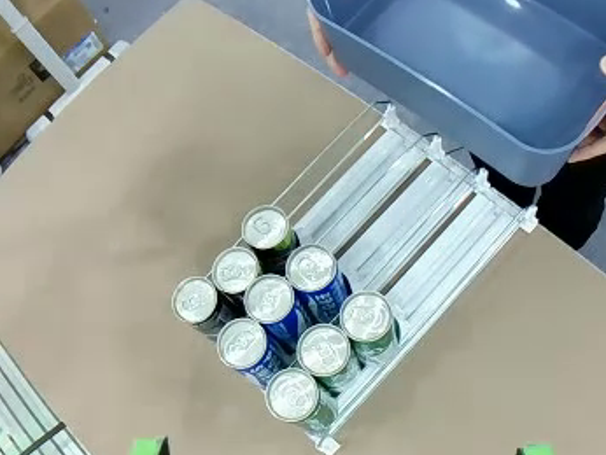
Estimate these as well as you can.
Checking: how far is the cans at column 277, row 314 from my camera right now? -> Looks like 24.2 inches.
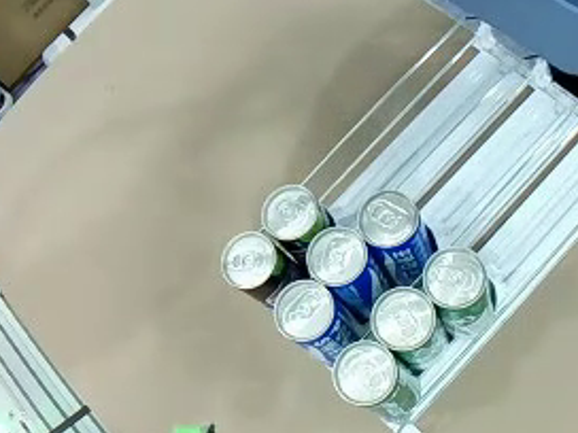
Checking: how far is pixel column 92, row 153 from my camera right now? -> Looks like 36.3 inches.
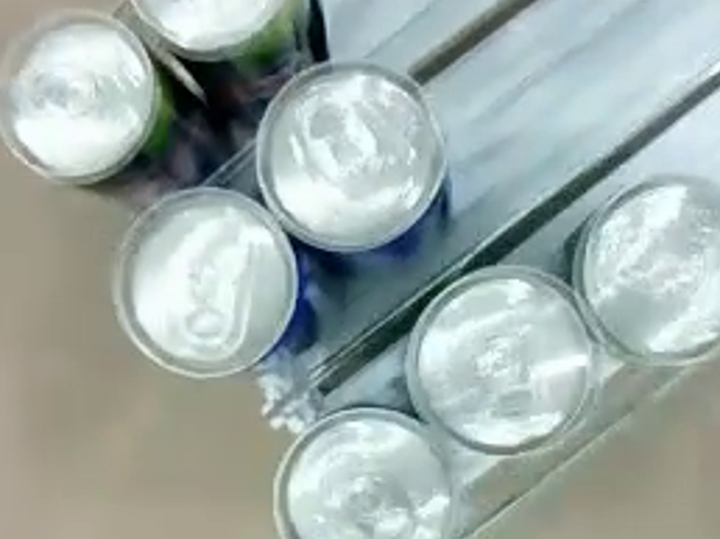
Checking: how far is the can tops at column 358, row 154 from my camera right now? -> Looks like 10.7 inches.
